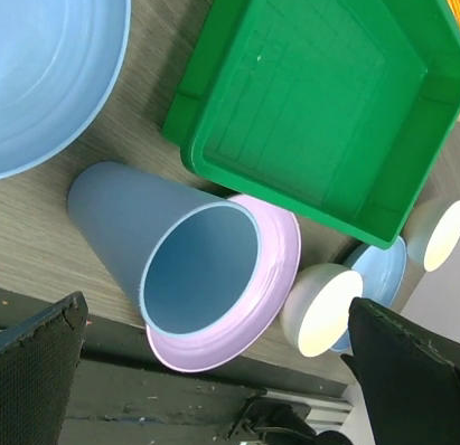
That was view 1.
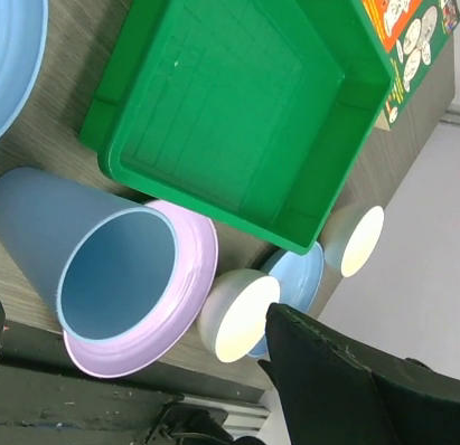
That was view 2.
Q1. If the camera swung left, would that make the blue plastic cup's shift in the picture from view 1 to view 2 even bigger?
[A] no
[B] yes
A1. [A]

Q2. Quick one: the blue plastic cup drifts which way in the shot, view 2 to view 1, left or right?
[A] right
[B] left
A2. [A]

